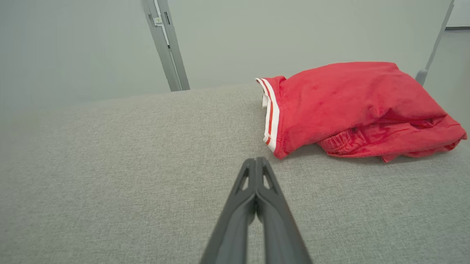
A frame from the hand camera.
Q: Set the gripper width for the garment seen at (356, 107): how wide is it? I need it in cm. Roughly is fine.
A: 21
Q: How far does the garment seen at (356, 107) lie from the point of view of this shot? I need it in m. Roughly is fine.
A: 0.23
